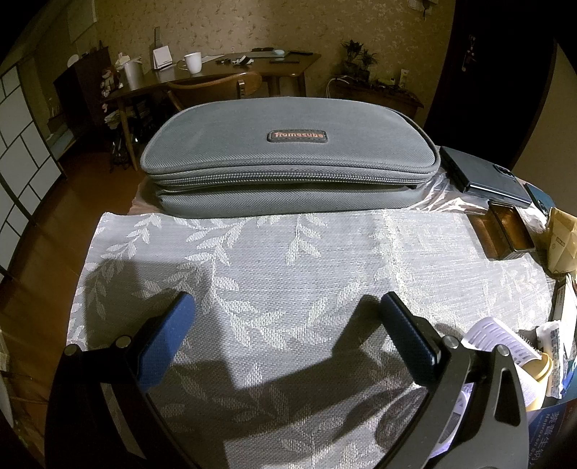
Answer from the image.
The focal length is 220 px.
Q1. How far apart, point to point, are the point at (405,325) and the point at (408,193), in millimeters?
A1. Estimated: 103 mm.

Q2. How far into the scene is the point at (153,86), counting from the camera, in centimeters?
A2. I'd say 80.7 cm.

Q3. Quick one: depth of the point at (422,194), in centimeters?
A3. Approximately 16.1 cm.

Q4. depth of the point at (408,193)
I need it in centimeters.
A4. Close to 14.4 cm.

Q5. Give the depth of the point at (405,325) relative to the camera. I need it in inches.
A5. Depth: 3.1 in.

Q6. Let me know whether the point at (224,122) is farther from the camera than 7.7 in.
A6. no

